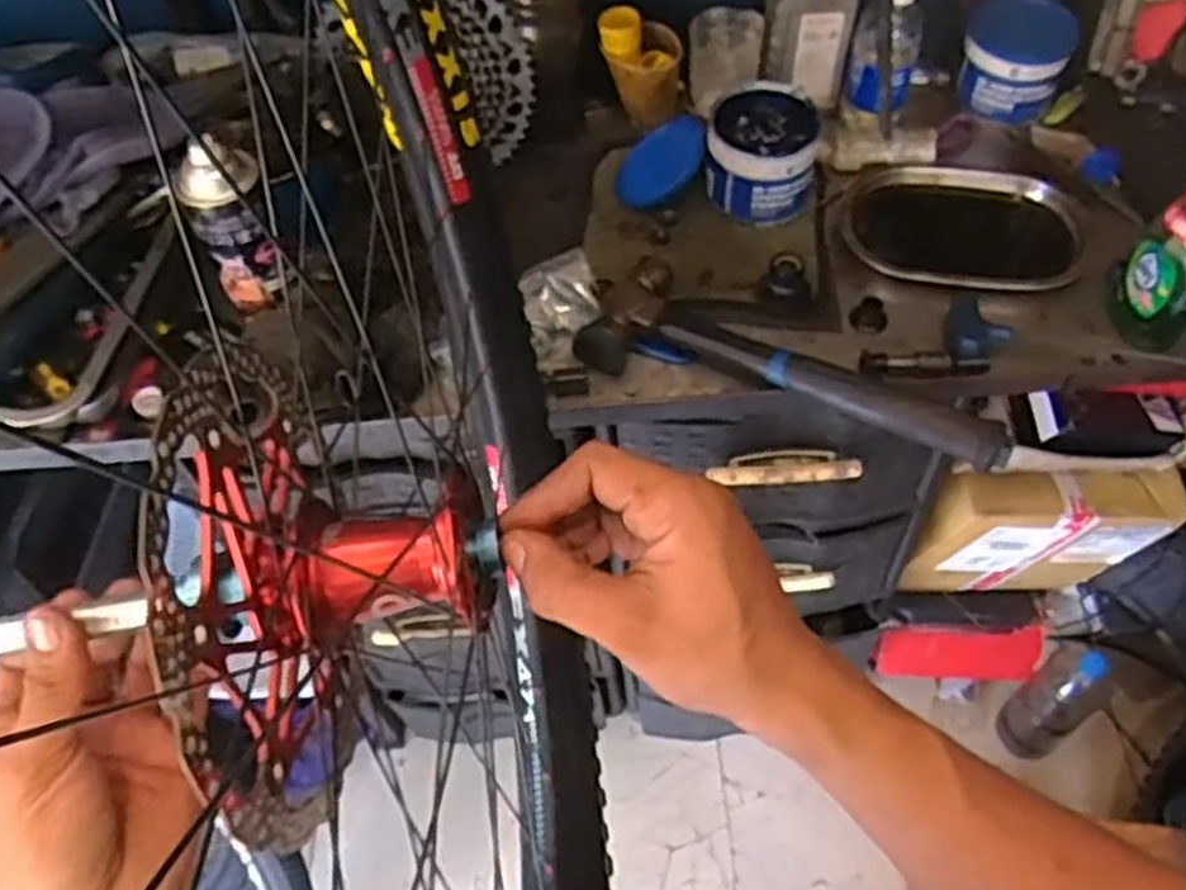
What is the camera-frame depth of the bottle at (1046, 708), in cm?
130.1
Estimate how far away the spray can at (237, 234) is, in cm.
74.9
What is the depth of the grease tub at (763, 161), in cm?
88.5
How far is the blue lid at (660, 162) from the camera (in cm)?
90.7
